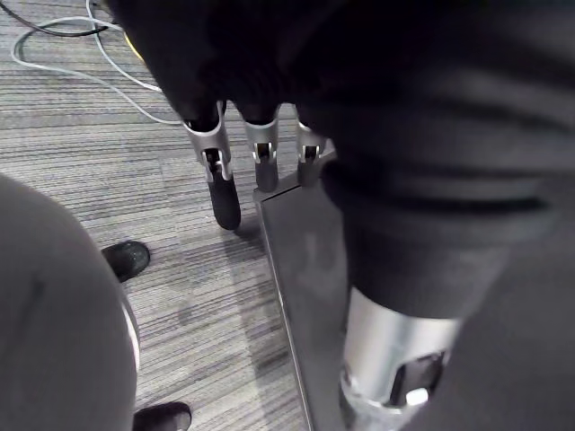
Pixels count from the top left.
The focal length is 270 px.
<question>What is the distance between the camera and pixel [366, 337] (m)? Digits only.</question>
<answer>0.067</answer>
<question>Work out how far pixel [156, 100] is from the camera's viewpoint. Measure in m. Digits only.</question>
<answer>0.563</answer>
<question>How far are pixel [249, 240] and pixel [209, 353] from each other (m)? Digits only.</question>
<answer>0.258</answer>
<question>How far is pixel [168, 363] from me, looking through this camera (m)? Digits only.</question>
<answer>0.548</answer>
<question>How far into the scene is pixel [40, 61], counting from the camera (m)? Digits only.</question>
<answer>0.473</answer>
